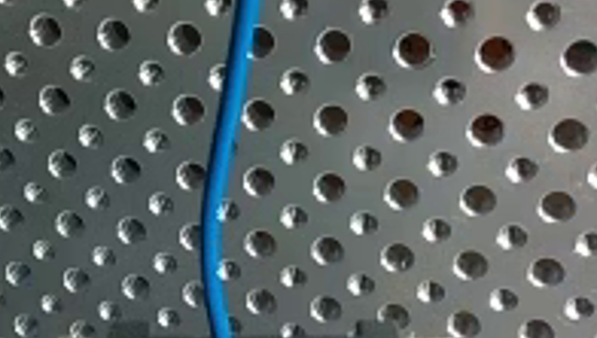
What distance separates the perforated desk near [583, 153] from the surface at [406, 235]? Roughly is fine. Reply in plain English.
=> They're about 51 millimeters apart.
Are the camera and the surface at [111, 217] separated by more than 100 millimeters? (yes/no)
=> Yes
How far away does the perforated desk near [583, 153] sit from the point where this was shot? Roughly is fine. Reply in plain English.
=> 240 millimeters from the camera.
Would the surface at [543, 123] be more than 120 millimeters from the camera in this shot? (yes/no)
=> Yes
The surface at [35, 169] is how far from the camera? Roughly is fine. Reply in plain English.
=> The surface at [35, 169] sits about 271 millimeters away.
Tell me the distance from the viewpoint to the surface at [430, 156]. Roughly is fine. Reply in plain English.
=> 248 millimeters, roughly.
Distance from the surface at [290, 266] to the surface at [543, 123]? Roughly is fine. Reply in plain English.
=> Best guess: 82 millimeters.
